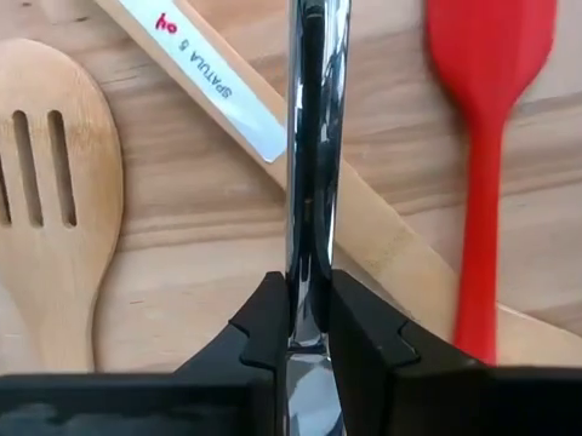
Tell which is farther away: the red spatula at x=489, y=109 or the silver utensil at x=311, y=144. red spatula
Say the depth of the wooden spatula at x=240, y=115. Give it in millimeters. 129
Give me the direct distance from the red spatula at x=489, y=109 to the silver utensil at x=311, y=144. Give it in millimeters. 71
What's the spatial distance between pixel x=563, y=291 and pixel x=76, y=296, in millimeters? 187
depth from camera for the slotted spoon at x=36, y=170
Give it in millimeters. 133
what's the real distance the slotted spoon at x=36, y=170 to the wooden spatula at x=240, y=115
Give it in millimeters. 75
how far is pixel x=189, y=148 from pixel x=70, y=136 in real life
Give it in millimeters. 41
